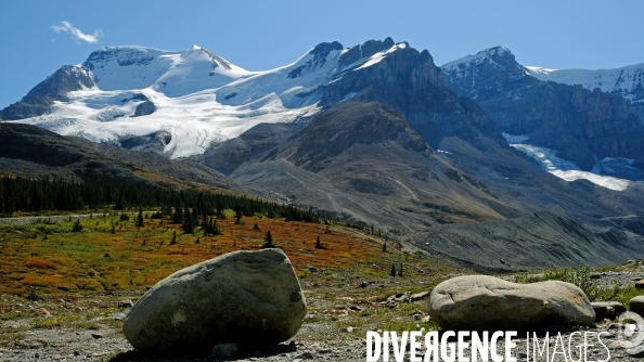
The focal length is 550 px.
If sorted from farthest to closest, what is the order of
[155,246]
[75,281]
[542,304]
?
[155,246] > [75,281] > [542,304]

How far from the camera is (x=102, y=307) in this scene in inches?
1343

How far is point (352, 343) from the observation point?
16696 mm

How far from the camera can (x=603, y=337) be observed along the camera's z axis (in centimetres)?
1423

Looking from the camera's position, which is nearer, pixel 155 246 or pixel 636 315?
pixel 636 315

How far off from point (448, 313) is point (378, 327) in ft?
12.7

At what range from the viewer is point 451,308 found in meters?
16.7

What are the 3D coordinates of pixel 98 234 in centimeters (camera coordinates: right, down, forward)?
(-2657, 638, 6486)

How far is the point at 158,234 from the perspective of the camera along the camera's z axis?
69.4 meters

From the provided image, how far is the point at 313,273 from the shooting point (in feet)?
178

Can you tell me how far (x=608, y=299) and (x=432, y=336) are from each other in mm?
8335

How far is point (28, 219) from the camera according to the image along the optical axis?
78.3 meters

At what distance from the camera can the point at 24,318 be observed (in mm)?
29242

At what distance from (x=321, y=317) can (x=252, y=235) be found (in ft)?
174

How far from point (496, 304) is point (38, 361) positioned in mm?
13128

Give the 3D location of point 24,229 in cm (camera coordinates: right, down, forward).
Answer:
(-3439, 558, 6319)

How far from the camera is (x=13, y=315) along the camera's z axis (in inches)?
1154

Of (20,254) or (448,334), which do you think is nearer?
(448,334)

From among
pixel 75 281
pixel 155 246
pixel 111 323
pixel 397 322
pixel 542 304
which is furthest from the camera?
pixel 155 246

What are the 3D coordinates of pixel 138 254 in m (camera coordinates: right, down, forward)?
(-18.73, 7.46, 55.69)

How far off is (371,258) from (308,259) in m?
14.5

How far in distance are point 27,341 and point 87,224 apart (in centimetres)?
5553
